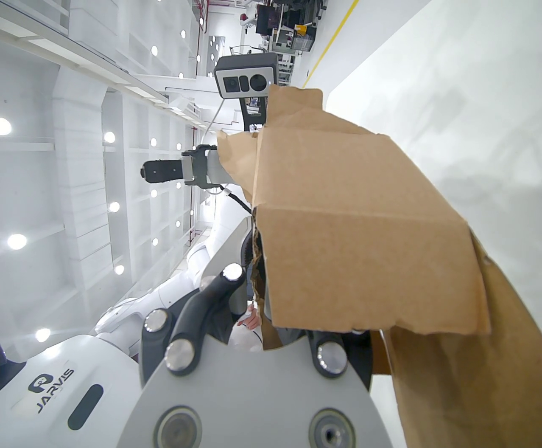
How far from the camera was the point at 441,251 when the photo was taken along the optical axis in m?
0.062

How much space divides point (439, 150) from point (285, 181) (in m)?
0.240

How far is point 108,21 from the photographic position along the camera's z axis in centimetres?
299.5

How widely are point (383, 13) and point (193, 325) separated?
2.017 meters

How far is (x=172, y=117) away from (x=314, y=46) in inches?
177.27

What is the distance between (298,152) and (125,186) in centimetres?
532.8

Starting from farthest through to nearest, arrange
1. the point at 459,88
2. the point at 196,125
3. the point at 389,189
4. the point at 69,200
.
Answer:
the point at 196,125, the point at 69,200, the point at 459,88, the point at 389,189

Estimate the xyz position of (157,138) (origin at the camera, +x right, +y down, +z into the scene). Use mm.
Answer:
(-3009, -2266, 5061)

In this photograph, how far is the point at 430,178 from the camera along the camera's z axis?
0.741 ft

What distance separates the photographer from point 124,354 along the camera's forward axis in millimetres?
388

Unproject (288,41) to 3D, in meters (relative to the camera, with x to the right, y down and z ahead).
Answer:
(0.272, -2.779, 2.799)

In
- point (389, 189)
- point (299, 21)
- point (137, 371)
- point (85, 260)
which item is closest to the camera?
point (389, 189)

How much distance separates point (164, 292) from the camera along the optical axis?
1.658 ft

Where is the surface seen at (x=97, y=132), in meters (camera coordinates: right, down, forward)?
(-3.449, -1.817, 3.655)

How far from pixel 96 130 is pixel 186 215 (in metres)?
3.591

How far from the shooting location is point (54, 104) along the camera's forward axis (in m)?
2.853

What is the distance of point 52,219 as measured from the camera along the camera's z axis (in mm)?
3248

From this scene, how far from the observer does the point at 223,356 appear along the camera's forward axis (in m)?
0.058

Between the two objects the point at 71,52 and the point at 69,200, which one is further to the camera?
the point at 69,200

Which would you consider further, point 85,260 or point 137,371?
point 85,260

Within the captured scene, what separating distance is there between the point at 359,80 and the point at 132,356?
82.7cm

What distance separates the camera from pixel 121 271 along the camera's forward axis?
4497mm

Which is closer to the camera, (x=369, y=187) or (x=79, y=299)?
(x=369, y=187)
